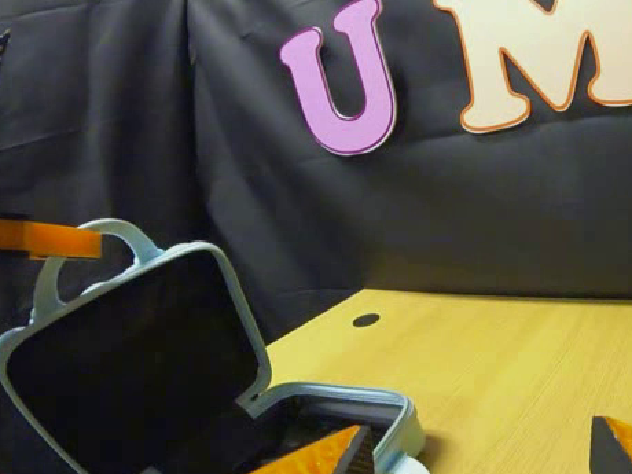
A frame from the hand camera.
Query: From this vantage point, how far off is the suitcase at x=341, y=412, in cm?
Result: 46.9 cm
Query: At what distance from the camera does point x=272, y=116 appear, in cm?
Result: 94.4 cm
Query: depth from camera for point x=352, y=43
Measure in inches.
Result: 29.2 in
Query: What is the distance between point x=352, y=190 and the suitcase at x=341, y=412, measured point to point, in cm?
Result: 50.6 cm
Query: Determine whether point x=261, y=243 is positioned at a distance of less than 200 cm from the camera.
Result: Yes
